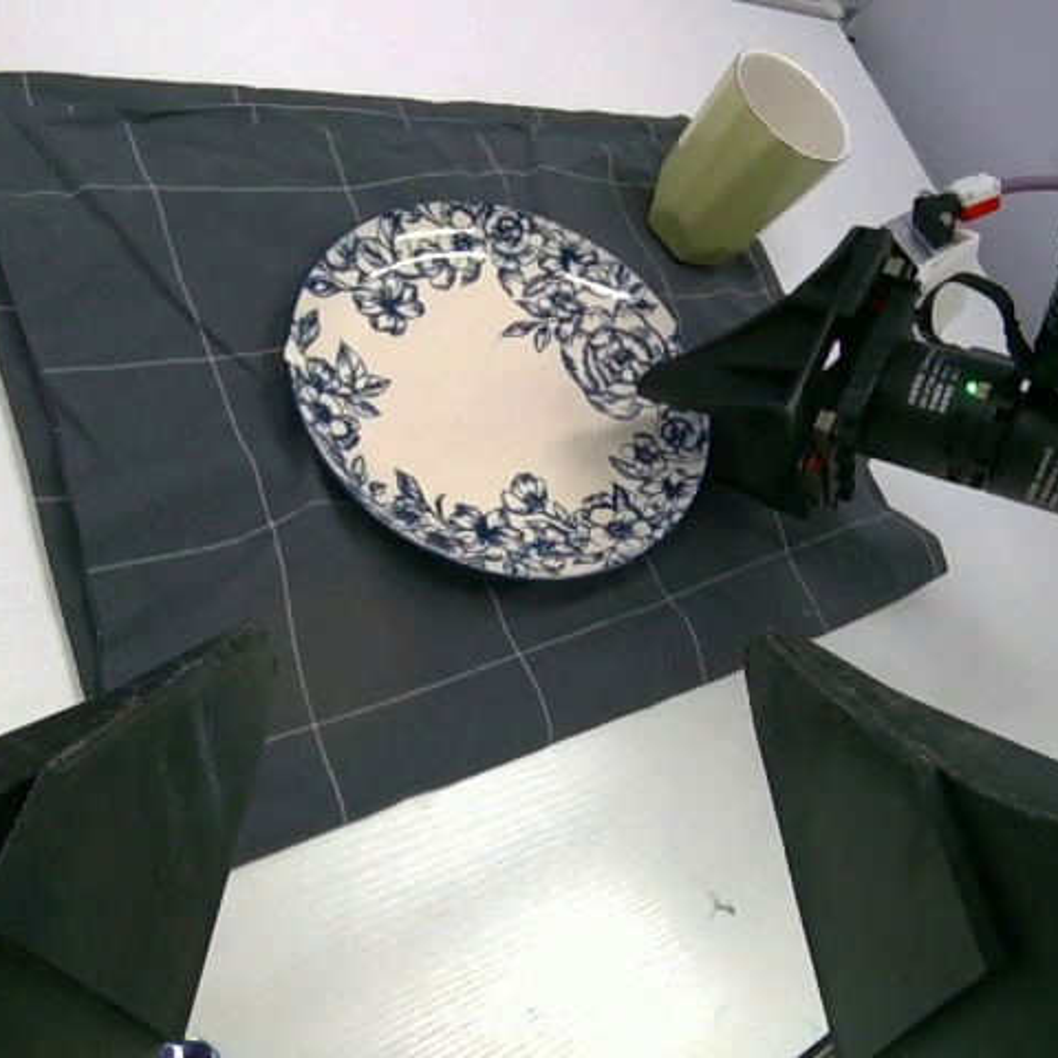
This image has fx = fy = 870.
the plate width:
22 cm
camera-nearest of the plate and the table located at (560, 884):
the table
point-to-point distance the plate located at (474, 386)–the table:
24 cm
